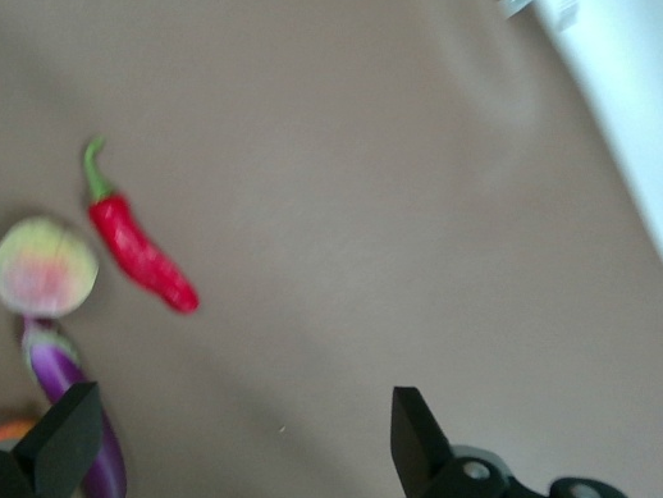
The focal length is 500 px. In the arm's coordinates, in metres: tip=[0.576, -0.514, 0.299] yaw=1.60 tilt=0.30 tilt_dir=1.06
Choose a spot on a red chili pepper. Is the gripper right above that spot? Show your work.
Red chili pepper: pixel (138, 256)
Going straight down, the gripper lands at: (180, 218)
Error right in the picture ≈ -0.038 m
Error up in the picture ≈ -0.022 m
Picture right, in the arm's axes = (cos(yaw), sin(yaw)) = (cos(1.60), sin(1.60)) = (-0.029, 1.000)
Picture up, in the arm's axes = (-sin(yaw), cos(yaw)) = (-1.000, -0.029)
Move = error right × picture right + error up × picture up = -0.038 × (-0.029, 1.000) + (-0.022) × (-1.000, -0.029) = (0.023, -0.037) m
New position = tip + move = (0.576, -0.514) + (0.023, -0.037) = (0.599, -0.551) m
Distance to move = √(0.023² + (-0.037)²) = 0.044 m
Lined up (within 0.02 m)? 0.044 ≥ 0.02, so no
